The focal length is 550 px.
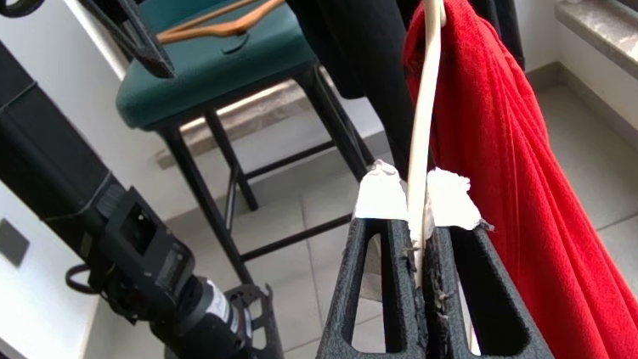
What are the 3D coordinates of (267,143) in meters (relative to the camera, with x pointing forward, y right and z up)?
(1.702, -0.153, 0.108)

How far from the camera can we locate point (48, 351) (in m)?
1.332

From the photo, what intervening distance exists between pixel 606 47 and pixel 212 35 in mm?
875

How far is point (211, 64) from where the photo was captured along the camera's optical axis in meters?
1.067

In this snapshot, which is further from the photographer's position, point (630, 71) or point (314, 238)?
point (314, 238)

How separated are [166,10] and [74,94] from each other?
1.341 feet

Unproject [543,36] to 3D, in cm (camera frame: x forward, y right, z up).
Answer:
(152.2, 63.2, 40.5)

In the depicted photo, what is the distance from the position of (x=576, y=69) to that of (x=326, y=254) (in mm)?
854

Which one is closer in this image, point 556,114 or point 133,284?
point 133,284

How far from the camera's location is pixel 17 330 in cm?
127.0

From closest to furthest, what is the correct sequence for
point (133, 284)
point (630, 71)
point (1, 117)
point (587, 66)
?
1. point (1, 117)
2. point (133, 284)
3. point (630, 71)
4. point (587, 66)

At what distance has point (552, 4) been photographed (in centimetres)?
147.0

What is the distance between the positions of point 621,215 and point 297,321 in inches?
31.30

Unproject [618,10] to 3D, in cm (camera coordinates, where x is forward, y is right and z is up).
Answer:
(128.0, 71.7, 40.7)

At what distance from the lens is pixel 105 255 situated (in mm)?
539

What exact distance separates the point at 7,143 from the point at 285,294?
1.050 m

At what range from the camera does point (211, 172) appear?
1733mm

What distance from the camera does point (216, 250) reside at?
1.659 meters

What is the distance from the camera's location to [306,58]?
105.6 cm

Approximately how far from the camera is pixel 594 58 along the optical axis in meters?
1.336

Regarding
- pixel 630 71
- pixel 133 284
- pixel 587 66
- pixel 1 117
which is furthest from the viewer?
pixel 587 66

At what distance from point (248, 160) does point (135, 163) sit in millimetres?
322
